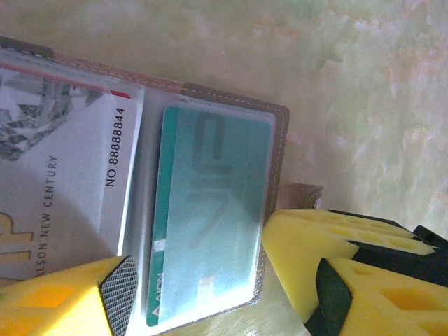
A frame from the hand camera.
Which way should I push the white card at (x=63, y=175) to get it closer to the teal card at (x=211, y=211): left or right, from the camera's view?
Right
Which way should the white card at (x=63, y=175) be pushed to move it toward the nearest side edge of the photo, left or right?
Left
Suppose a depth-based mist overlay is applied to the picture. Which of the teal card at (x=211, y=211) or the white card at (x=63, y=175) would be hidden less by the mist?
The white card
